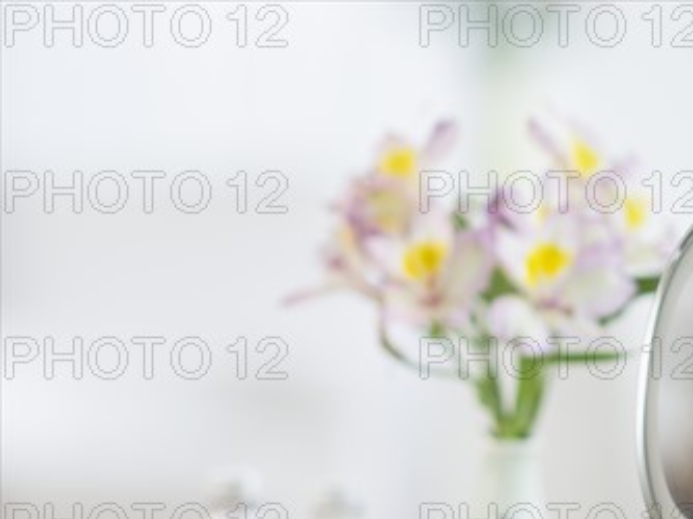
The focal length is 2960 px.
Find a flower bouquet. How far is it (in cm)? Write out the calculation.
Pixel: (499, 262)
Edges: (328, 250), (656, 279)
Apparent span = sqrt((656 - 328)^2 + (279 - 250)^2) = 329 px
Real span ≈ 17.5 cm
Depth = focal length * real span / apparent span = 2960 * 17.5 / 329 = 157.4 cm
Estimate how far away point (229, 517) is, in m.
1.71
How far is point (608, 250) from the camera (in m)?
1.55
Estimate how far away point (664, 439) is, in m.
1.36
